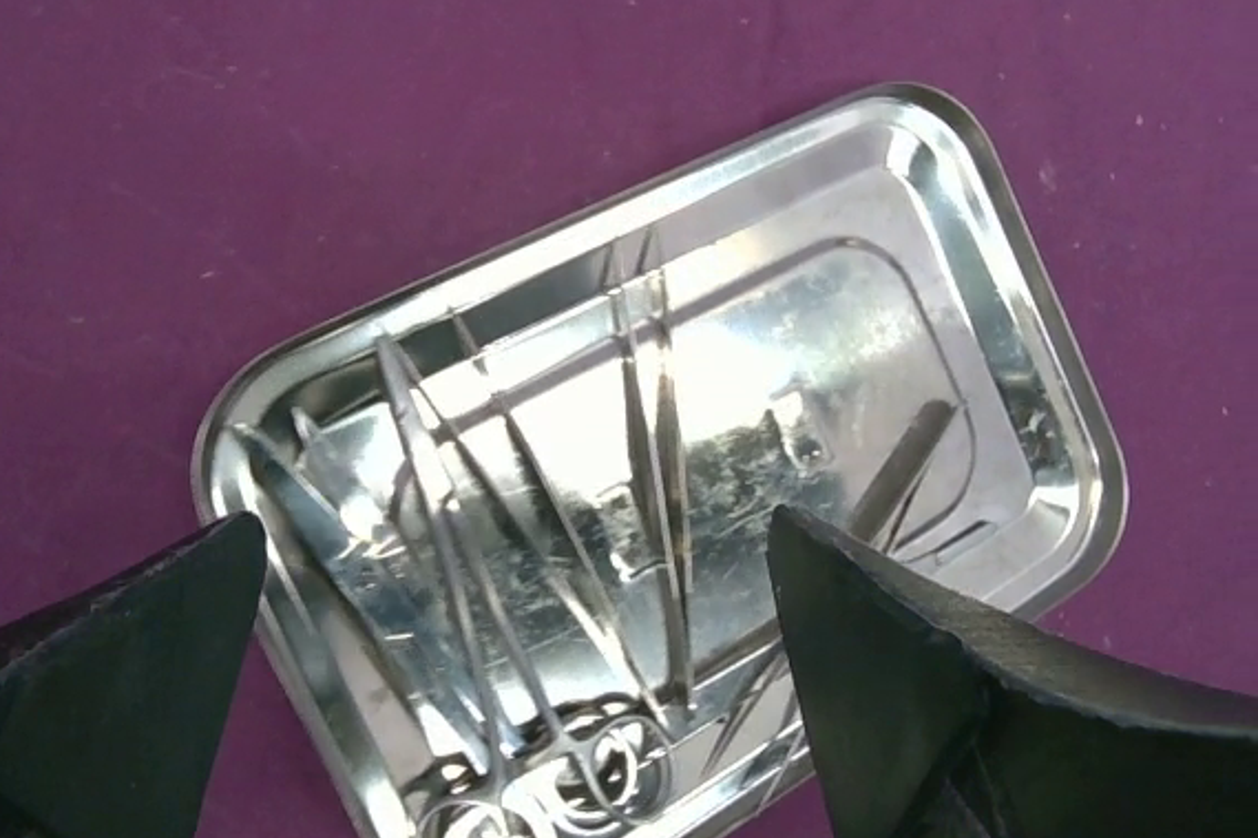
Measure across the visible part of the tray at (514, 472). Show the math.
True span ≈ 16.9 cm
Edges: (551, 228), (794, 783)
Apparent span = √((794 − 551)² + (783 − 228)²) = 606 px
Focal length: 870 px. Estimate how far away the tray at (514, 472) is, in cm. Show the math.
Depth = focal length × true span ÷ apparent span = 870 × 16.9 ÷ 606 = 24.3 cm
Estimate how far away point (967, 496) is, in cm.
26.2
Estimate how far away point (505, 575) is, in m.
0.224
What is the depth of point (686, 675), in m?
0.235
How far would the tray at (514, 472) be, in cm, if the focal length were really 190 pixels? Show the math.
Depth = focal length × true span ÷ apparent span = 190 × 16.9 ÷ 606 = 5.3 cm
